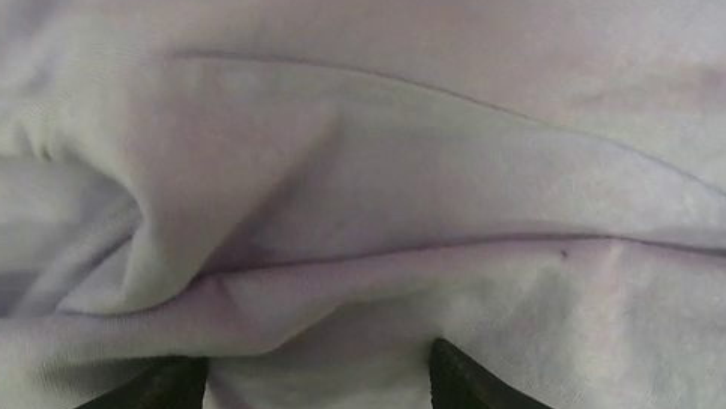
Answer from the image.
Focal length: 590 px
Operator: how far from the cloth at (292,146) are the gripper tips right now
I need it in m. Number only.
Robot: 0.052
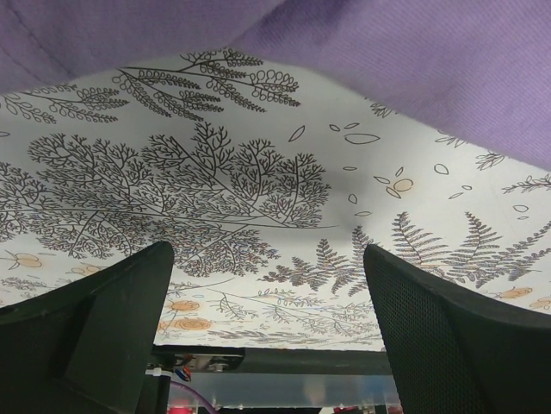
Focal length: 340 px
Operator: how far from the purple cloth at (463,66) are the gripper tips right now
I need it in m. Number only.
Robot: 0.098
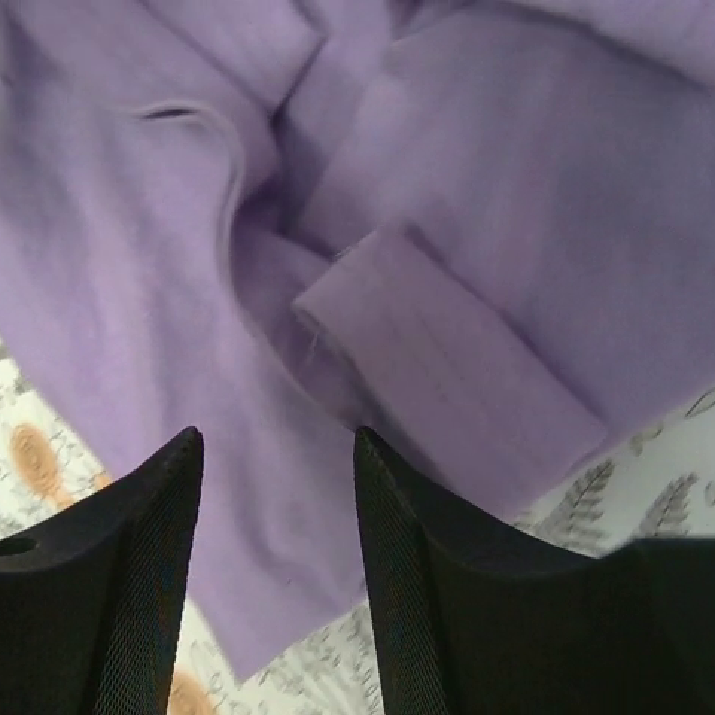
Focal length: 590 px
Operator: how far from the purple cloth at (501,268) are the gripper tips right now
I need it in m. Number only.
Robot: 0.073
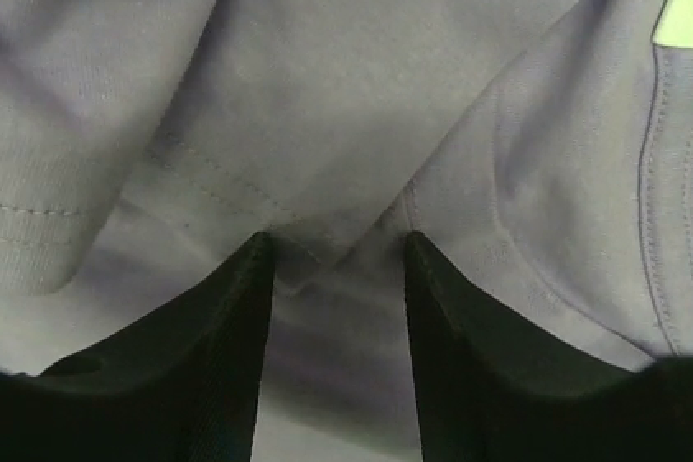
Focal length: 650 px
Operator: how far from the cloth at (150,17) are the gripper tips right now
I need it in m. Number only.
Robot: 0.069
